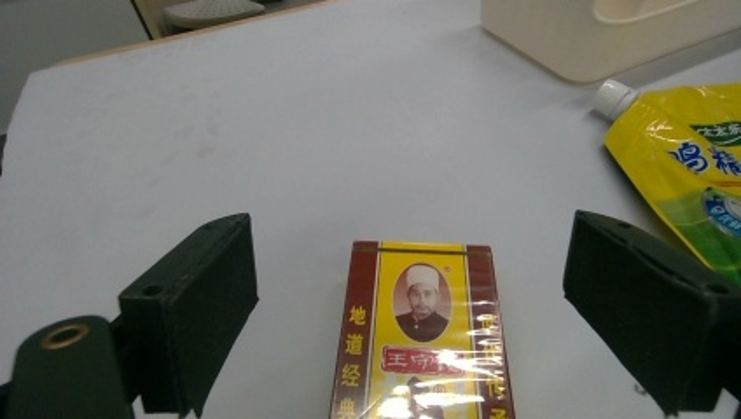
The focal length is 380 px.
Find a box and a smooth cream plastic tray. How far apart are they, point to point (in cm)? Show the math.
Box: pixel (420, 351), depth ≈ 13.1 cm
Smooth cream plastic tray: pixel (589, 39), depth ≈ 24.5 cm
Offset in the image plane ≈ 20.4 cm
Depth offset = 24.5 − 13.1 = 11.4 cm
Straight-line distance = √(offset in the image plane² + depth offset²) = √(20.4² + 11.4²) = 23.4 cm
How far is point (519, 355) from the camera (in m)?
0.152
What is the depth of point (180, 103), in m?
0.282
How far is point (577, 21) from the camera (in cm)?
24.5
